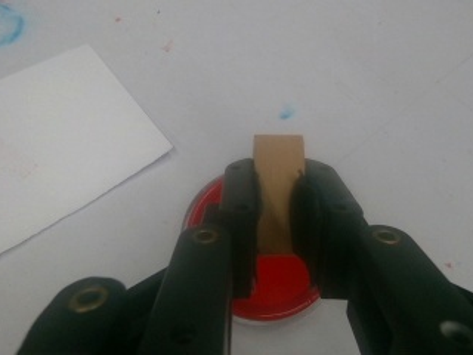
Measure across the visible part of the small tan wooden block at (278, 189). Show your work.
Physical span ≈ 4.0 cm
Edges: (278, 136), (278, 253)
Apparent span = 253 - 136 = 117 px
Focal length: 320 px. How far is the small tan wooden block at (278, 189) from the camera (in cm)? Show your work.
Depth = focal length * physical span / apparent span = 320 * 4.0 / 117 = 10.9 cm
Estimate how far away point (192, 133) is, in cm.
19.5
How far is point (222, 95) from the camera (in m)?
0.210
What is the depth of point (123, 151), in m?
0.183
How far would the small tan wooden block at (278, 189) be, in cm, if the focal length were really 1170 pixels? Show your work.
Depth = focal length * physical span / apparent span = 1170 * 4.0 / 117 = 40.0 cm
